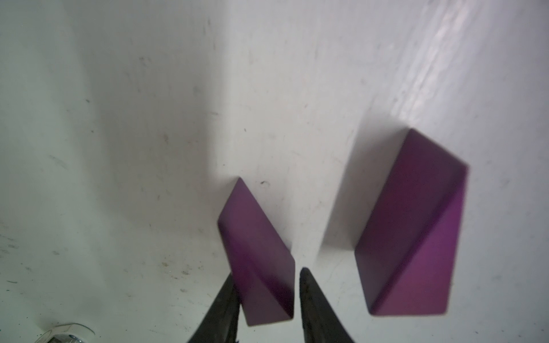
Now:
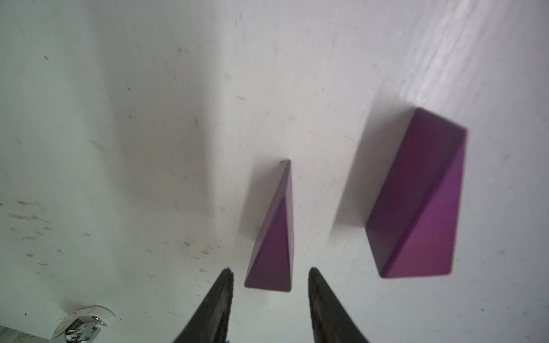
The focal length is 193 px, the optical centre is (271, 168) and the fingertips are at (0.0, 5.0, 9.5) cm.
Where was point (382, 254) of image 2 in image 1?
[372, 288]
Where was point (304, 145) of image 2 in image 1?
[287, 166]
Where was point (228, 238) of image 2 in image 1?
[208, 259]
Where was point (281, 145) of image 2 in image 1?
[262, 164]
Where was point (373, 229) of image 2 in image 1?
[363, 255]
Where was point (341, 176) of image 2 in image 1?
[328, 198]
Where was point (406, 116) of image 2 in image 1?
[398, 137]
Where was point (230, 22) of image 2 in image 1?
[198, 29]
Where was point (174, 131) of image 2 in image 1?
[143, 148]
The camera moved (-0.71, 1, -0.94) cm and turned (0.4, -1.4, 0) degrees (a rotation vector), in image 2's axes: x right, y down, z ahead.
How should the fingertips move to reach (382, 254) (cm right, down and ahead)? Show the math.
Same point in image 1: (372, 288)
Lens distortion: small
Corrected for the turn = (372, 288) rotated by (-0.4, 1.4, 0) degrees = (379, 291)
Shift in y = 291 - 254 = 37 px
Pixels from centre = 291 - 168 = 123 px
Depth = (focal length * move down - pixels from centre * move ahead) / shift = (193 * 1 - 123 * (-0.94)) / 37 = (193 - (-115.62)) / 37 = 308.62 / 37 = 8.3 cm
Right of the camera ~ 4.8 cm
Down from the camera ~ 3.5 cm
From the fingertips = (right, down, depth) - fingertips = (4.8, 3.5, 8.3) - (0.0, 5.0, 9.5) = (4.8, -1.5, -1.2) cm
Is that point where the fingertips would close? no
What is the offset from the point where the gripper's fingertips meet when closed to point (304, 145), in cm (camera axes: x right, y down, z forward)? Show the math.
Same point in image 1: (287, 166)
Lens distortion: small
Corrected for the turn = (287, 166) rotated by (-0.4, 1.4, 0) degrees = (292, 167)
Shift in y = 167 - 145 = 22 px
Pixels from centre = 167 - 168 = -1 px
Depth = (focal length * move down - pixels from centre * move ahead) / shift = (193 * 1 - (-1) * (-0.94)) / 22 = (193 - 0.94) / 22 = 192.06 / 22 = 8.7 cm
Right of the camera = (x - centre x) * depth / focal length = (304 - 271) * 8.7 / 193 = 1.5 cm
Down from the camera = (y - centre y) * depth / focal length = (145 - 168) * 8.7 / 193 = -1.0 cm
From the fingertips = (right, down, depth) - fingertips = (1.5, -1.0, 8.7) - (0.0, 5.0, 9.5) = (1.5, -6.0, -0.8) cm
Is that point where the fingertips would close? no
